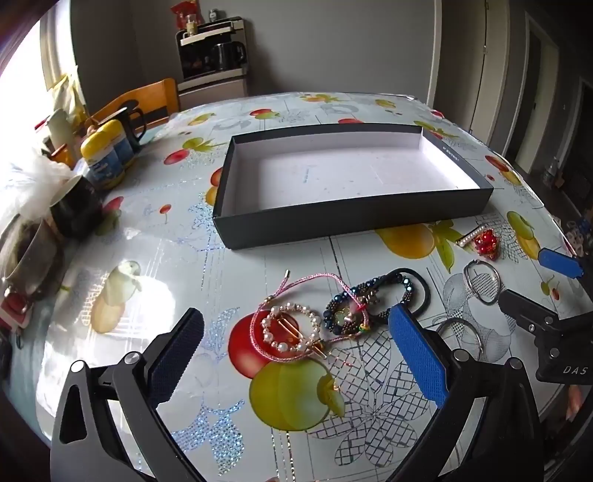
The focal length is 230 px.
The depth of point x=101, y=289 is 175 millimetres.
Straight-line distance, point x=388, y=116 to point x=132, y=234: 530 millimetres.
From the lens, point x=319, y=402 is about 115 millimetres away.
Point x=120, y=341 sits 139 millimetres from the camera.
